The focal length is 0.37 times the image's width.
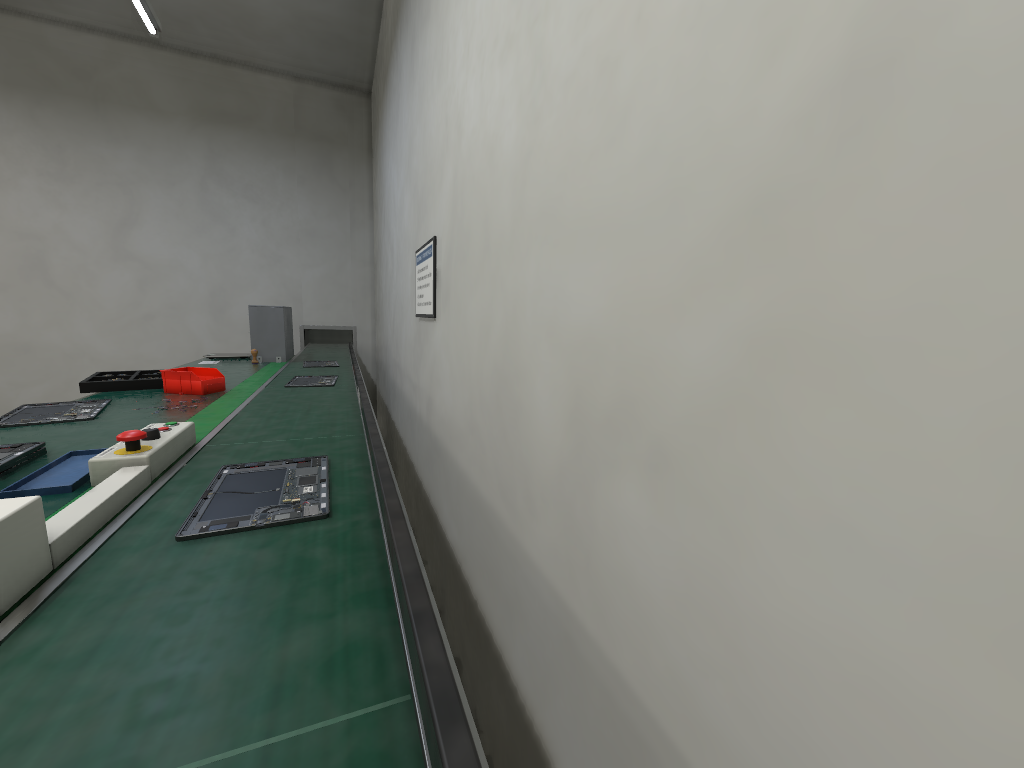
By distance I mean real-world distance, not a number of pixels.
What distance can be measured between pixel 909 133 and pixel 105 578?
726 millimetres

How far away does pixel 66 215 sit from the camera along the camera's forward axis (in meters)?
2.587

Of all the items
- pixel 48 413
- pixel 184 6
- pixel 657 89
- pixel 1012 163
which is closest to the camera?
pixel 1012 163

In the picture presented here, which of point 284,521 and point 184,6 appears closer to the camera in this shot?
point 284,521

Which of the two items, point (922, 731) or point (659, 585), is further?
point (659, 585)

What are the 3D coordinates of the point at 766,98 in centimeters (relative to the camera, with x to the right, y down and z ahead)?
(16.4, -18.4, 26.1)

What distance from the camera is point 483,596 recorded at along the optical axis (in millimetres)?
848

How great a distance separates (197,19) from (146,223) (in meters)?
1.280

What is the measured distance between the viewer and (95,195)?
262.4 cm

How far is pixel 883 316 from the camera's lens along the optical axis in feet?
0.682

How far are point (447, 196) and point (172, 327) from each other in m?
2.920

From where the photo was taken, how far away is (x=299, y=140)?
2.995 m

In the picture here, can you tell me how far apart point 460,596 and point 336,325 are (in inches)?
110.16

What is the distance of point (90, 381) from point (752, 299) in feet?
6.130

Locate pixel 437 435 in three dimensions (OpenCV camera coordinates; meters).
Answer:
(-0.226, 0.156, 1.228)

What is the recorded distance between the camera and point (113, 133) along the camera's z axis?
2.609 meters

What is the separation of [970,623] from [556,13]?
2.198ft

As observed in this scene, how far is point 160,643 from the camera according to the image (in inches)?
13.36

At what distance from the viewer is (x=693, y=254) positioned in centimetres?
31.9

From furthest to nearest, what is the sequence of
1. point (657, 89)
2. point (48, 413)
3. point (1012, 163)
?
point (48, 413) → point (657, 89) → point (1012, 163)

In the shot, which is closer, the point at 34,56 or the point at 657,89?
the point at 657,89

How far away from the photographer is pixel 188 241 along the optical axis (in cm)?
284.2

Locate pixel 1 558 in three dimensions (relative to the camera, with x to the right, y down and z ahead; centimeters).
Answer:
(-45.3, 15.5, 35.9)
